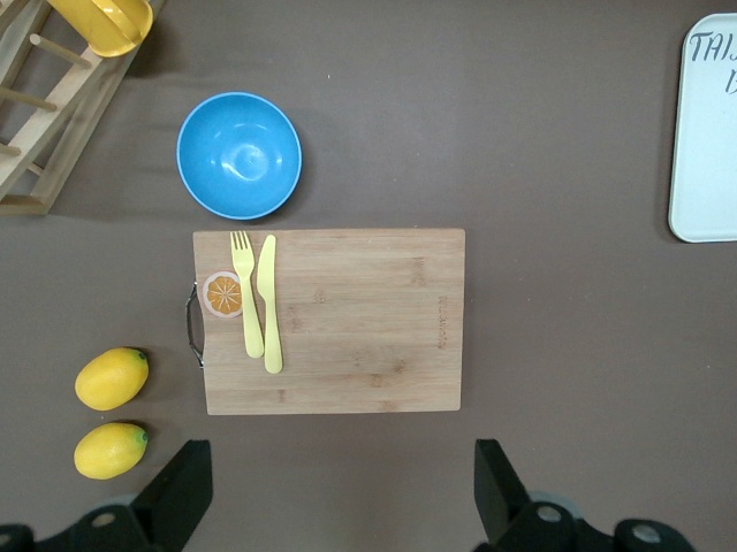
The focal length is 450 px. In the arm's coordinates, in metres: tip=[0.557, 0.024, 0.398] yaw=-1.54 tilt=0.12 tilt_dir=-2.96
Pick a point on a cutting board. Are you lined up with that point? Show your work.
Cutting board: at (370, 299)
Where the gripper would land: (358, 267)
Error right in the image: about 0.014 m
Error up in the image: about -0.040 m
Image right, in the arm's axes = (cos(yaw), sin(yaw)) = (cos(-1.54), sin(-1.54)) = (0.031, -1.000)
Image up, in the arm's axes = (-sin(yaw), cos(yaw)) = (1.000, 0.031)
Move = error right * image right + error up * image up = 0.014 * (0.031, -1.000) + (-0.040) * (1.000, 0.031) = (-0.040, -0.015) m
Target = tip + move = (0.557, 0.024) + (-0.040, -0.015) = (0.517, 0.009) m
Length of the move = sqrt((-0.040)^2 + (-0.015)^2) = 0.043 m
Lined up (within 0.02 m)? 0.043 >= 0.02, so no
